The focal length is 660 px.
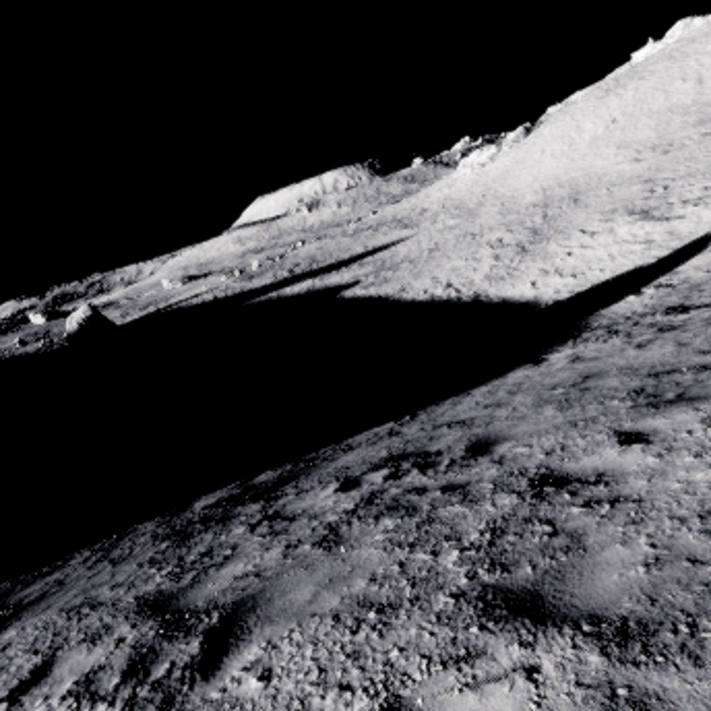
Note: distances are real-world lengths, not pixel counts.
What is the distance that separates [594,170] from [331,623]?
62511 millimetres

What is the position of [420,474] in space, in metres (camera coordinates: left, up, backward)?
(-0.85, -1.49, -8.14)

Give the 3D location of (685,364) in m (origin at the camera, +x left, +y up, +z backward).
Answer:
(-4.90, -0.15, -9.18)

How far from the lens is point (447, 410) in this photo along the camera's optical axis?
14306mm

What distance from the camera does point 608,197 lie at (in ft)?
152

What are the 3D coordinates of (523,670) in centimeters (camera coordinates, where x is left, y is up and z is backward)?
(-88, -164, -328)

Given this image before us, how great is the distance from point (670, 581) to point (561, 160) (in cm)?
7191

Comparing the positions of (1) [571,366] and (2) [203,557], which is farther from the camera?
(1) [571,366]

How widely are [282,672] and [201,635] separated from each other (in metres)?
1.34

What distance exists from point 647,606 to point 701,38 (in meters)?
83.2

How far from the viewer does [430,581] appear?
15.7 ft

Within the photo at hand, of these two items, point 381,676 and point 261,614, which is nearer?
point 381,676

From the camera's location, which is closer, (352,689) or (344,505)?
(352,689)

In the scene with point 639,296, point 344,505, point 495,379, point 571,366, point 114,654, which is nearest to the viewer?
point 114,654

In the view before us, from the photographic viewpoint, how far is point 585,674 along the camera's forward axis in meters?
3.05

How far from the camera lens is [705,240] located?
29.2 metres

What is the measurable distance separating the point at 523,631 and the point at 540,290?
33.7 meters

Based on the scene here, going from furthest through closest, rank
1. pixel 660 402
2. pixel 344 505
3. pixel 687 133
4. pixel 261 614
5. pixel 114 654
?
pixel 687 133, pixel 344 505, pixel 660 402, pixel 114 654, pixel 261 614

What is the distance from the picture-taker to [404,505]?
7.03 meters

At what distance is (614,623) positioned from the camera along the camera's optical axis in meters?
3.33

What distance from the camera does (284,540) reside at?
7377mm

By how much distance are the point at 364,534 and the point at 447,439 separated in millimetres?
3769

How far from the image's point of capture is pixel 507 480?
6.56 meters
